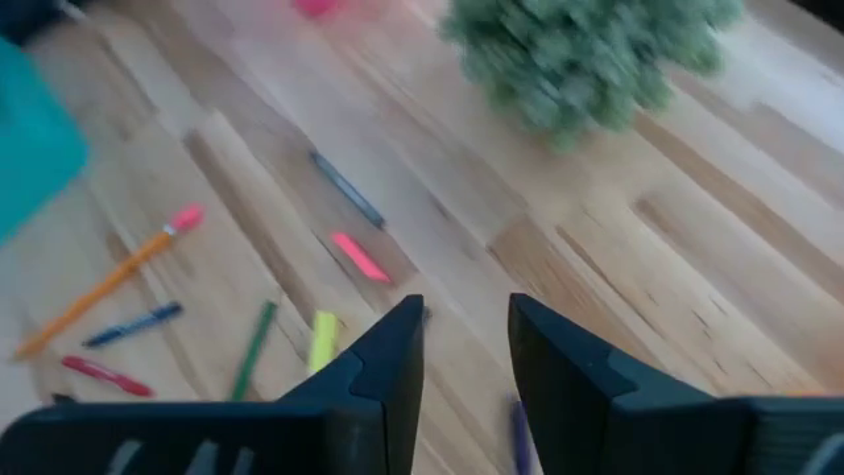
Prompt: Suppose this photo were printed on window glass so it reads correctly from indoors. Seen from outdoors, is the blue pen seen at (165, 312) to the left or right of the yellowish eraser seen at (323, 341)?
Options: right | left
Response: right

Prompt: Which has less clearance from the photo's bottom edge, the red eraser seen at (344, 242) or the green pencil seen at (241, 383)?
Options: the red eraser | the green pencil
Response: the green pencil

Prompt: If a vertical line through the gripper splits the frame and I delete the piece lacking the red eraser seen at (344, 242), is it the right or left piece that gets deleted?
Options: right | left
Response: right

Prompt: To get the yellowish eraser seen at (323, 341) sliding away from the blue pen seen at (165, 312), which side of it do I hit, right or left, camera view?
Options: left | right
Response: left

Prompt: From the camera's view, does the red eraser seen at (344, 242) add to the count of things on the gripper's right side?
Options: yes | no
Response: no

